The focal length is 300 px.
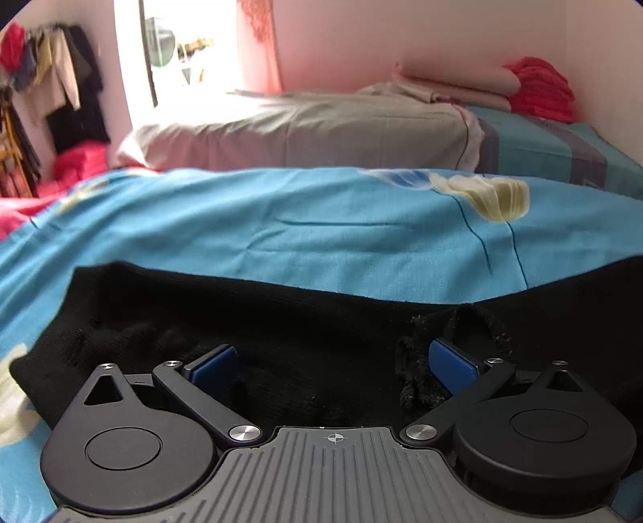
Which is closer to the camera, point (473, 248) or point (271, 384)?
point (271, 384)

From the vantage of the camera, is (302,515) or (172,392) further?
(172,392)

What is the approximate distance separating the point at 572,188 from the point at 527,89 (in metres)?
0.972

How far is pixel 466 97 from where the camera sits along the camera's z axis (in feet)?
2.854

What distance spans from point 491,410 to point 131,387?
104 millimetres

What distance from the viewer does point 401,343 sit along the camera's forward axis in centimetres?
16.1

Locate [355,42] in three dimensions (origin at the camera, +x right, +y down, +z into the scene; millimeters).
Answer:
(102, -994, 1012)

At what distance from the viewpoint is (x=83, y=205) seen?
0.325m

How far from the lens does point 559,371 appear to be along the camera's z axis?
79mm

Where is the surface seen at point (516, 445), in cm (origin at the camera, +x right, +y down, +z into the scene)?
(3.9, 3.7, 4.7)

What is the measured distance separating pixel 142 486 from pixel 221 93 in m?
1.310

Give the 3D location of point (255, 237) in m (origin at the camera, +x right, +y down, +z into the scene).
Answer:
(-0.066, -0.031, 0.252)

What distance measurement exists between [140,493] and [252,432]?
0.107 ft

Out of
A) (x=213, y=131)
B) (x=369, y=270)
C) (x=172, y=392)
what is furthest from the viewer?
(x=213, y=131)

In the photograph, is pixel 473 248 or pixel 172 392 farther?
pixel 473 248

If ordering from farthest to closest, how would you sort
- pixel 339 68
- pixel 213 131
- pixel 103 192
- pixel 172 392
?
pixel 339 68 → pixel 213 131 → pixel 103 192 → pixel 172 392

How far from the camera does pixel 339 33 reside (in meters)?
0.999

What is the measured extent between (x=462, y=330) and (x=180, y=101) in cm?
131.7

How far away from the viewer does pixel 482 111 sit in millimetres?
807

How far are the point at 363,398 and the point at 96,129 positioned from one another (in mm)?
2146

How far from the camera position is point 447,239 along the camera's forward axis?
23.3 cm

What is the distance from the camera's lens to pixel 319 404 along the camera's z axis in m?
0.138

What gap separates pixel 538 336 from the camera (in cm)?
14.4
